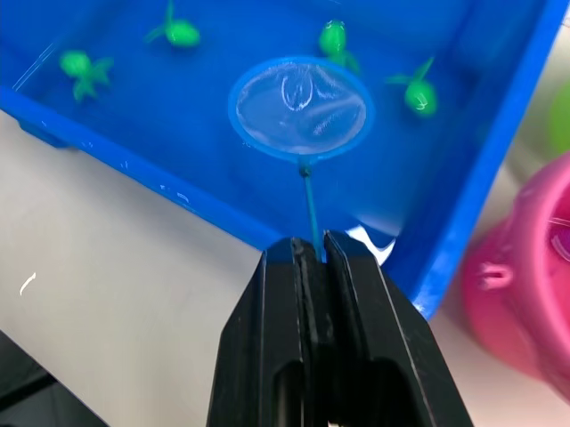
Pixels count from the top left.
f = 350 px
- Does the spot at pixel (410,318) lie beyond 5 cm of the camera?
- yes
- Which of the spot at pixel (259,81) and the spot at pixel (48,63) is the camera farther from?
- the spot at pixel (48,63)
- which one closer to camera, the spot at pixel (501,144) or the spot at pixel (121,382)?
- the spot at pixel (501,144)
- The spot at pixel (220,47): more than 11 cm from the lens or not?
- yes
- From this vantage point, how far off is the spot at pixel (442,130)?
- roughly 21.9 cm
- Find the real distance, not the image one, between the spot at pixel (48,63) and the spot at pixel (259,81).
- roughly 16.5 cm
